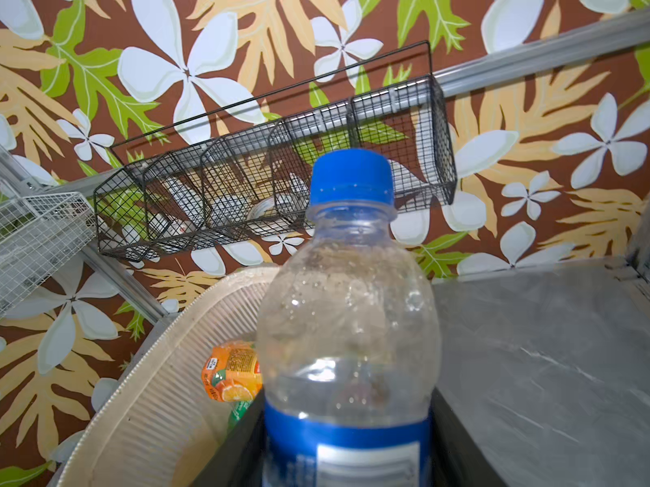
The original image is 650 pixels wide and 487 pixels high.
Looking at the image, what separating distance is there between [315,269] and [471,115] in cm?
45.8

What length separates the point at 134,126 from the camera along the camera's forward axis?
0.516 meters

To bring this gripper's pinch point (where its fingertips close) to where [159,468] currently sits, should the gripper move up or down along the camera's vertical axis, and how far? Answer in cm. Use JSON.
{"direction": "down", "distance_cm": 16.3}

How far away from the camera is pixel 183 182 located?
1.892ft

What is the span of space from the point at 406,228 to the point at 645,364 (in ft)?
1.341

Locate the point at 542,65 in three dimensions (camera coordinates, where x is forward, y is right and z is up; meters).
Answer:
(0.339, 0.288, 0.219)

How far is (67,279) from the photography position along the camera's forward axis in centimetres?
69.1

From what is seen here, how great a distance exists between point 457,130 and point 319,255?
453 millimetres

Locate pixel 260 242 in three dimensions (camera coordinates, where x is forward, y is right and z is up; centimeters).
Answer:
(65.5, -14.8, 0.1)

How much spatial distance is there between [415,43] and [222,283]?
0.379 meters

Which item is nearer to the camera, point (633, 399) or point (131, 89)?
point (633, 399)

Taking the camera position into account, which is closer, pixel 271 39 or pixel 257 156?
pixel 271 39

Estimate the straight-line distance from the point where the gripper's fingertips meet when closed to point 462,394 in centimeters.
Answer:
43.8

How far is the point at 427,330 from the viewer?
7.1cm

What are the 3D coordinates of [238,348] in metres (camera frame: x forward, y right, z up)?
(0.325, -0.098, -0.114)

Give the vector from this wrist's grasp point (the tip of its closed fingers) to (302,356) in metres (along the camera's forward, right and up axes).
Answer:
(-0.028, -0.011, 0.025)

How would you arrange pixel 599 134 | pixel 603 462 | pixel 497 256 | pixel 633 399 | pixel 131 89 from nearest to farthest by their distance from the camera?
1. pixel 603 462
2. pixel 633 399
3. pixel 599 134
4. pixel 131 89
5. pixel 497 256

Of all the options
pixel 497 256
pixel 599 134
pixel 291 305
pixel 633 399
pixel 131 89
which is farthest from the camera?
pixel 497 256

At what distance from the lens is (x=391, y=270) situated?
0.235 feet

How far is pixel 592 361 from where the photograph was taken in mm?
398

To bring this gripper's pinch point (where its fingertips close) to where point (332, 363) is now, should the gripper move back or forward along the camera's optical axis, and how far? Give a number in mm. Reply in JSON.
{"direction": "back", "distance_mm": 30}

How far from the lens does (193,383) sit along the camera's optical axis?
1.088 feet

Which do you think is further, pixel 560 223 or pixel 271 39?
pixel 560 223

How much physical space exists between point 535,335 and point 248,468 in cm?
55.3

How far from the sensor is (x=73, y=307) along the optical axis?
695 mm

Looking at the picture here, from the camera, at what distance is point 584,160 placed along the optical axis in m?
0.424

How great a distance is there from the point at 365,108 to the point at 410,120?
0.083m
